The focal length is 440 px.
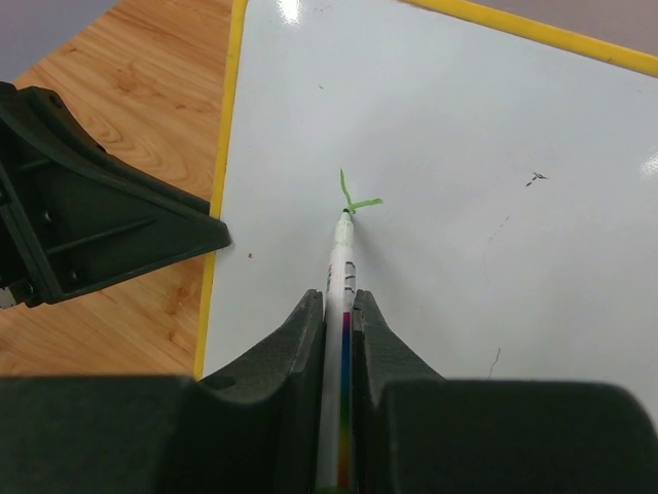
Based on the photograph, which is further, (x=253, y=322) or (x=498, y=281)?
(x=253, y=322)

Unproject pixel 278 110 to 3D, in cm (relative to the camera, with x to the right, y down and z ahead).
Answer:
(-2.2, -5.9, 19.3)

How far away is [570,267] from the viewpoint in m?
0.169

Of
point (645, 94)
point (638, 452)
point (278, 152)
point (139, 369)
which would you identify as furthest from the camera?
point (139, 369)

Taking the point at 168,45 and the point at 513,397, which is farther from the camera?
the point at 168,45

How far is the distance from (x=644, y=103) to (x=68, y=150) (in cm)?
23.1

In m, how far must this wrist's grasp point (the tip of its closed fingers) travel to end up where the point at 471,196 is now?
0.070

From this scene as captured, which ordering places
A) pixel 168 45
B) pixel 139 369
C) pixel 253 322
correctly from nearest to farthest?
pixel 253 322
pixel 139 369
pixel 168 45

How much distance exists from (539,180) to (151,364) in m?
0.312

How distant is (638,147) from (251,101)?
0.153 metres

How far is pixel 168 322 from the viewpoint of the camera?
366 millimetres

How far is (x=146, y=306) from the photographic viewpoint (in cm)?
37.4

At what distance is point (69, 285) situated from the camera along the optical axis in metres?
0.214

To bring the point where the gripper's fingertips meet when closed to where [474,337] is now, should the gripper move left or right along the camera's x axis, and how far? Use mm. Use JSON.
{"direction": "right", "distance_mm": 63}

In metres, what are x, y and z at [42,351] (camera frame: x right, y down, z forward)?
(-0.225, 0.082, 0.363)

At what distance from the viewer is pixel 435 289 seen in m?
0.197

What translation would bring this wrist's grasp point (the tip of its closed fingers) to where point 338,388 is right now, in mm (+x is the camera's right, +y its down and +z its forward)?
(-2, 17, -39)

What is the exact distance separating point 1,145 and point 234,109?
0.099 metres

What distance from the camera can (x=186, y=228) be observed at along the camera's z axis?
224mm

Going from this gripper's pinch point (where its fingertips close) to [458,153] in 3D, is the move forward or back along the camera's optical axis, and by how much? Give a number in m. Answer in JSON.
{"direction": "forward", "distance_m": 0.020}

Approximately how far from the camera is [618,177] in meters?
0.150

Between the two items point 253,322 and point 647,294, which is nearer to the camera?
point 647,294

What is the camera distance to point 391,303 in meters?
0.209

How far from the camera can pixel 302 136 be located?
0.193 meters

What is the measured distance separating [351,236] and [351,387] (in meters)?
0.085

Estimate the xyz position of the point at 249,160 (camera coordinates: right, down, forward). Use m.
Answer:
(-0.037, -0.041, 0.209)
